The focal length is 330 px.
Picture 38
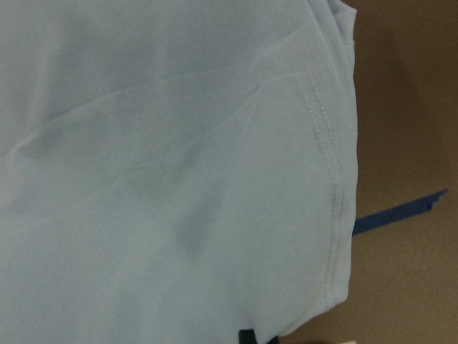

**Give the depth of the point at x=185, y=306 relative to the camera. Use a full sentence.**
From the viewpoint of this photo, the point at x=185, y=306 is 208 mm away.

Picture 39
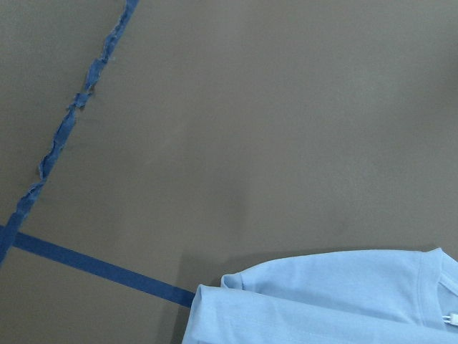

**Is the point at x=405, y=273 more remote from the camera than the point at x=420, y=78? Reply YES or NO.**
NO

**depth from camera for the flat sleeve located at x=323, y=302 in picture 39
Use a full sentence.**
Relative to the camera, the flat sleeve located at x=323, y=302 in picture 39 sits at a depth of 243 mm.

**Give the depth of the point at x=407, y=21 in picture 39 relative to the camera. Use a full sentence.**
The distance between the camera and the point at x=407, y=21 in picture 39 comes out to 319 mm.

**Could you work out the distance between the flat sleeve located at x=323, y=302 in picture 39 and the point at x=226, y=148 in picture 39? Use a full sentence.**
The flat sleeve located at x=323, y=302 in picture 39 and the point at x=226, y=148 in picture 39 are 135 mm apart.

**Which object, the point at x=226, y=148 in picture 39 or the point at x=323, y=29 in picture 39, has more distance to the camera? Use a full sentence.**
Of the point at x=226, y=148 in picture 39 and the point at x=323, y=29 in picture 39, the one farther from the camera is the point at x=323, y=29 in picture 39.

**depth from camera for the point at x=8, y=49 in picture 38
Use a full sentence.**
The z-distance from the camera to the point at x=8, y=49 in picture 38 is 227 mm.

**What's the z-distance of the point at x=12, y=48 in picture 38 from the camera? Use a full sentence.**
Seen from the camera, the point at x=12, y=48 in picture 38 lies at a depth of 227 mm.

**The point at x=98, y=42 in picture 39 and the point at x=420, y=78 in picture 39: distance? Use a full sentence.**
Measured in 3D, the distance from the point at x=98, y=42 in picture 39 to the point at x=420, y=78 in picture 39 is 284 mm.

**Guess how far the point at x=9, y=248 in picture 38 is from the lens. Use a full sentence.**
From the lens, the point at x=9, y=248 in picture 38 is about 226 mm away.

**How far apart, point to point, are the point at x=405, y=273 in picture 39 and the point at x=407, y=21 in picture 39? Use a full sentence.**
From the point at x=405, y=273 in picture 39 to the point at x=407, y=21 in picture 39 it is 235 mm.

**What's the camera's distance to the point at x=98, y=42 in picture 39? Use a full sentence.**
The point at x=98, y=42 in picture 39 has a depth from the camera of 267 mm.

